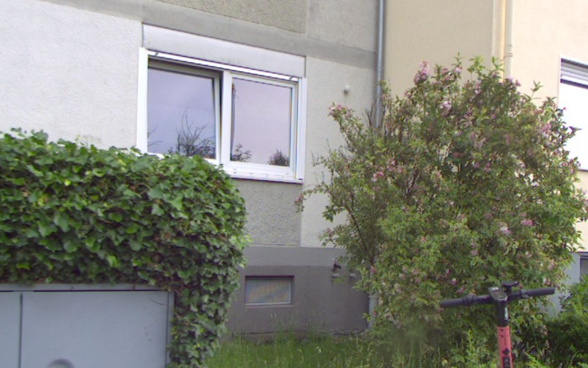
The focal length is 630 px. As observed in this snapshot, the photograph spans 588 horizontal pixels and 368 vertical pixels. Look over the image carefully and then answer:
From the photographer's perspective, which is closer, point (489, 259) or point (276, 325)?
point (489, 259)

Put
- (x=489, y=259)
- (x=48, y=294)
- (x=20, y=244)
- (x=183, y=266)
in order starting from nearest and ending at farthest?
(x=20, y=244), (x=48, y=294), (x=183, y=266), (x=489, y=259)

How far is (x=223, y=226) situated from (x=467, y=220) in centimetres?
311

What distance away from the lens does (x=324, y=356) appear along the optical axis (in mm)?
6662

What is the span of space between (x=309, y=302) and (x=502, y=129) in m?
4.00

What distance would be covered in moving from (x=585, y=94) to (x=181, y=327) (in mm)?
8030

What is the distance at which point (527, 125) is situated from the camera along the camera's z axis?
5.44 metres

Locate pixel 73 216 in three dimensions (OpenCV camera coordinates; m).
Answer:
(-1.02, 0.14, 2.84)

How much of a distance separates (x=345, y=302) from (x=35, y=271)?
6.79 metres

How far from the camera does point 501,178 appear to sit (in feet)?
18.7

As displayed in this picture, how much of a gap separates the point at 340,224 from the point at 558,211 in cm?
289

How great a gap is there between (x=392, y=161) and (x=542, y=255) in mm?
1715

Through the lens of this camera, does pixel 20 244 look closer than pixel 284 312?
Yes

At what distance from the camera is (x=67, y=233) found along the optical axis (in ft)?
9.21

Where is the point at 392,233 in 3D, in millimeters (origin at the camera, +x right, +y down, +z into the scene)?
(825, 416, 5470)

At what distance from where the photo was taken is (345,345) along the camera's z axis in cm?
746

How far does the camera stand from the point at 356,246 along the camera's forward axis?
7.44 meters

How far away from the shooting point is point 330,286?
8942 millimetres

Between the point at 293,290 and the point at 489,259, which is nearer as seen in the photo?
the point at 489,259

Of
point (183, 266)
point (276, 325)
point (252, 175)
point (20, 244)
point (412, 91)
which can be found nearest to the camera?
point (20, 244)

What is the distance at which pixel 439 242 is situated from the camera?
18.0ft

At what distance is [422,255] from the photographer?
525 cm

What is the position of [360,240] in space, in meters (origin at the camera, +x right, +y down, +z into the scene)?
(0.77, 0.64, 7.45)
